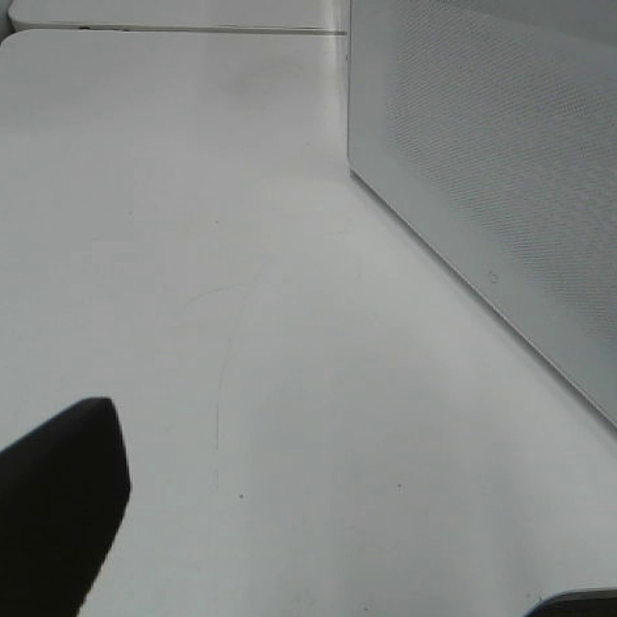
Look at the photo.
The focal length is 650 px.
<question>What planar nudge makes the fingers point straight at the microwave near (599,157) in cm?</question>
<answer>right by 11.1cm; up by 1.7cm</answer>
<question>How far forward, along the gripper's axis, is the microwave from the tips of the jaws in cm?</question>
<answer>approximately 22.6cm</answer>
